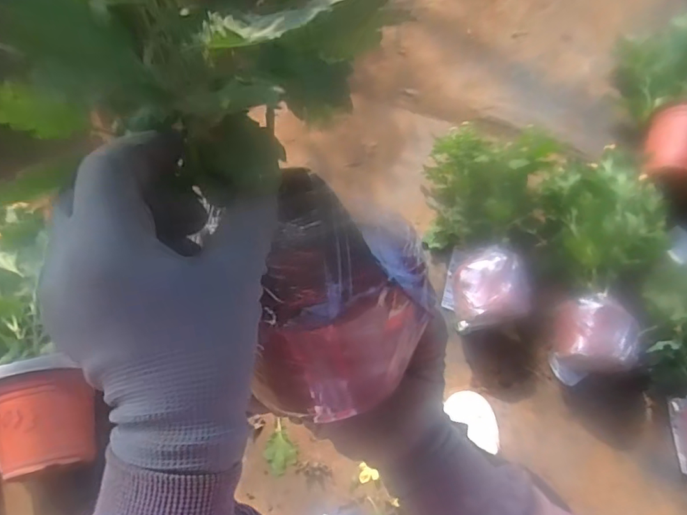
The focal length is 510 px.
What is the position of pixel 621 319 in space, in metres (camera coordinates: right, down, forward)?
(0.465, 0.105, 0.812)

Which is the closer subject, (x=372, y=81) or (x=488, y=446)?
(x=488, y=446)

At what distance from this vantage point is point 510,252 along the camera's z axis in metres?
0.883

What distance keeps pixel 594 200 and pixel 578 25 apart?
71.1cm

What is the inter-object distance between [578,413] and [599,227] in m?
0.325

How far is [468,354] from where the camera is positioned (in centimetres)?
85.8

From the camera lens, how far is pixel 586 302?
821mm

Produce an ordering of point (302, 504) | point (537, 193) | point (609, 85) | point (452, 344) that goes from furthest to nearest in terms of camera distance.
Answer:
point (609, 85)
point (537, 193)
point (452, 344)
point (302, 504)

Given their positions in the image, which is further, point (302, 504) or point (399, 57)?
point (399, 57)

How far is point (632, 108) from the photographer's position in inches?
44.13

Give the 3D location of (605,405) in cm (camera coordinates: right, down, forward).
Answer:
(44.1, 25.0, 80.1)

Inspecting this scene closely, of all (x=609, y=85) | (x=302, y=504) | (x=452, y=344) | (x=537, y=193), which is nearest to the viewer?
(x=302, y=504)

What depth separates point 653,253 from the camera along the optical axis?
90.7cm

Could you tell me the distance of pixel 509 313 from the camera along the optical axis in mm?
845

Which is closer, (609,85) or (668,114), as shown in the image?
(668,114)

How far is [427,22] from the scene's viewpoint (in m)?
1.290

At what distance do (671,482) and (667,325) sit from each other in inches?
10.15

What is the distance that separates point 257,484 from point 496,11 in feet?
3.964

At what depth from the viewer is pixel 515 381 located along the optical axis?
32.81 inches

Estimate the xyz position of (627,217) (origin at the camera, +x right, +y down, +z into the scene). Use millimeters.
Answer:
(477, -64, 834)

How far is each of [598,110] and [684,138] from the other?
0.250m

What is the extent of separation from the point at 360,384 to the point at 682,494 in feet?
2.519

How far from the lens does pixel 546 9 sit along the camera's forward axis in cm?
134.7
